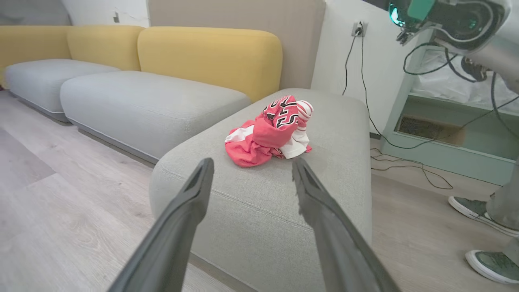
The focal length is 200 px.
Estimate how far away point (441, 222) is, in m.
0.84
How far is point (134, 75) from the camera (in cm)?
127.2
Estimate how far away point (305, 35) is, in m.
1.21
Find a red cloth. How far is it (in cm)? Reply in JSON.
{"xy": [251, 150], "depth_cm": 46.4}
